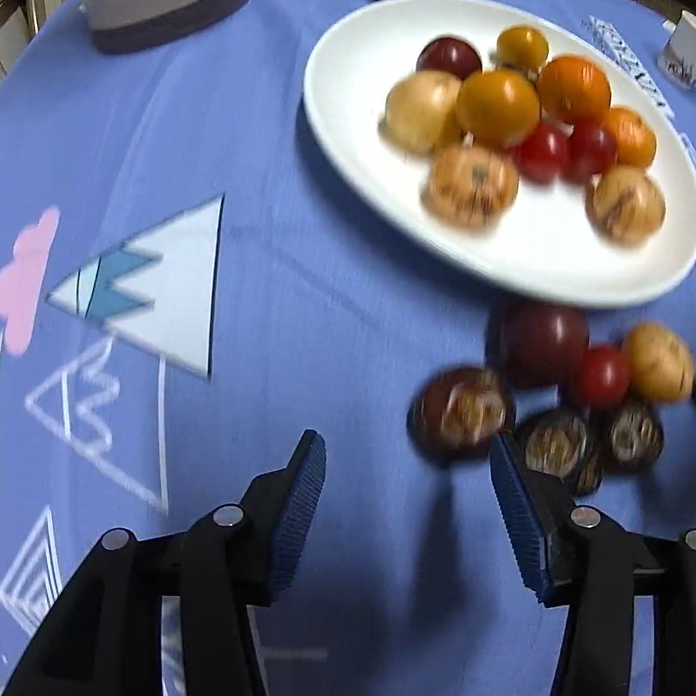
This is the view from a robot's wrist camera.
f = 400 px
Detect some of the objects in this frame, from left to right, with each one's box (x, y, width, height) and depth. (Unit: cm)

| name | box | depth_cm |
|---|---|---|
| yellow round fruit | [380, 70, 83, 85] | 17.1 |
| red cherry tomato | [416, 37, 66, 43] | 18.4 |
| orange tomato | [456, 68, 85, 81] | 14.6 |
| yellow round fruit | [496, 25, 53, 48] | 21.4 |
| red cherry tomato | [511, 123, 59, 62] | 18.7 |
| orange tomato | [537, 55, 74, 70] | 17.6 |
| red cherry tomato | [563, 120, 55, 65] | 18.3 |
| red cherry tomato | [567, 345, 64, 64] | 16.1 |
| yellow round fruit | [587, 164, 79, 83] | 18.0 |
| orange tomato | [603, 106, 54, 63] | 19.2 |
| yellow round fruit | [622, 322, 74, 81] | 16.1 |

